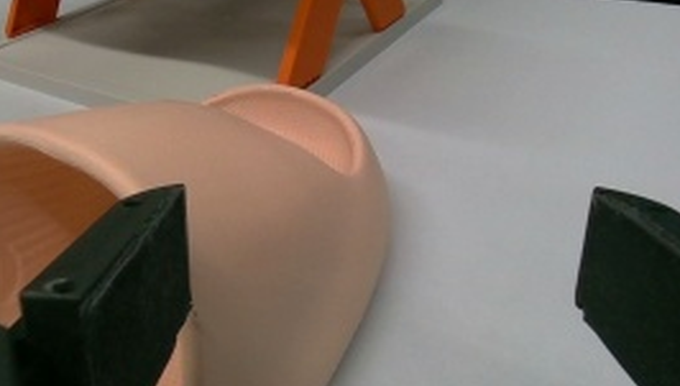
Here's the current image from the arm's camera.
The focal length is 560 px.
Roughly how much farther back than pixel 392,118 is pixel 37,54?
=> 69 millimeters.
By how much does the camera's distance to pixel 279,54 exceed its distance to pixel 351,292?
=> 174 millimeters.
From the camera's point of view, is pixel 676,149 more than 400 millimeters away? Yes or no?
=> No.
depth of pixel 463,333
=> 179 millimeters.
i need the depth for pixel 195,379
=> 113 millimeters.
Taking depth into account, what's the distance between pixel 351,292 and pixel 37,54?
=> 307 millimeters.
